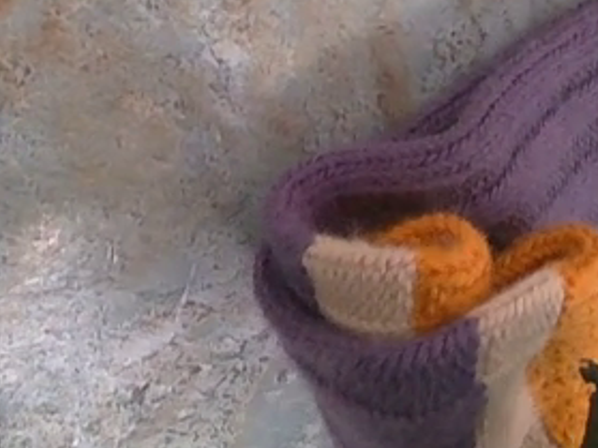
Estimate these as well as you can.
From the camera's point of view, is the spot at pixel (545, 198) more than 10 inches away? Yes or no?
no
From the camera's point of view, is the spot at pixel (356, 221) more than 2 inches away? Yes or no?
yes
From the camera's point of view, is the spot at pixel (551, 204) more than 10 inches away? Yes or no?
no
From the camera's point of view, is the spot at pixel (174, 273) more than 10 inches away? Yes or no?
no
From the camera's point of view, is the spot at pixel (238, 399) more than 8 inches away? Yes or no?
no
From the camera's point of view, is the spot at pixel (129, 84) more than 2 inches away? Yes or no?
yes
